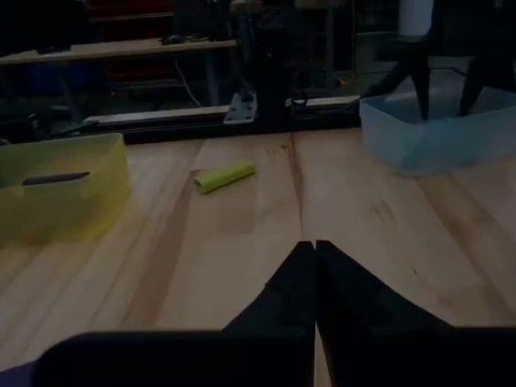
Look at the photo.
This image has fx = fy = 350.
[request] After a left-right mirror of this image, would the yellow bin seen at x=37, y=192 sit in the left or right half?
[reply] Right
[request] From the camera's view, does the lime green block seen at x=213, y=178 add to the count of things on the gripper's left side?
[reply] Yes
